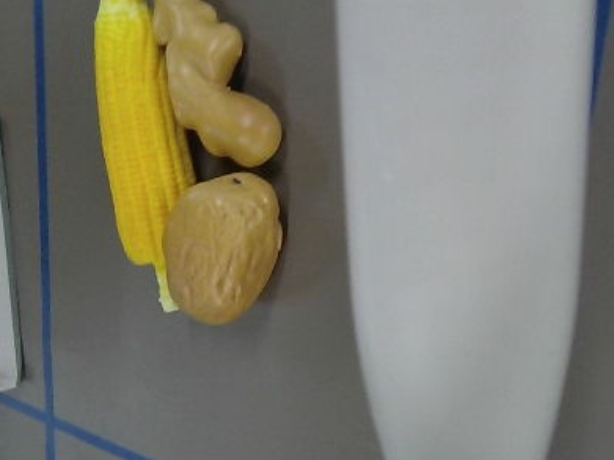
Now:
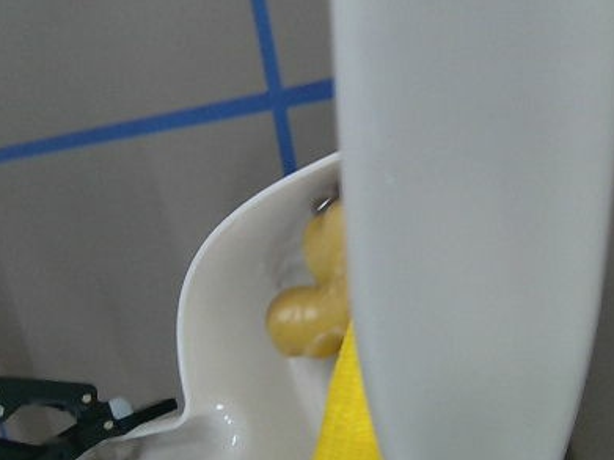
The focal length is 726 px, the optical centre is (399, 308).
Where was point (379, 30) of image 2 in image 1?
out of view
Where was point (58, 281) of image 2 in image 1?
out of view
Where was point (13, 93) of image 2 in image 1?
out of view
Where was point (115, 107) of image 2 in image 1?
out of view
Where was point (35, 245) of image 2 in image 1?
out of view
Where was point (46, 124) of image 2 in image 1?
out of view
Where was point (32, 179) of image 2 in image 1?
out of view
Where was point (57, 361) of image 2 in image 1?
out of view
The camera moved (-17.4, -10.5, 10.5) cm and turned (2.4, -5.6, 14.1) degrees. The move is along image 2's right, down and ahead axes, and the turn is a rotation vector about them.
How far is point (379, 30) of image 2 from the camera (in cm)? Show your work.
Same point in image 1: out of view, so can't triangulate
Depth ~ 10.1 cm
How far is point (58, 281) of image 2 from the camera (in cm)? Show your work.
Same point in image 1: out of view, so can't triangulate
Depth ~ 55.3 cm
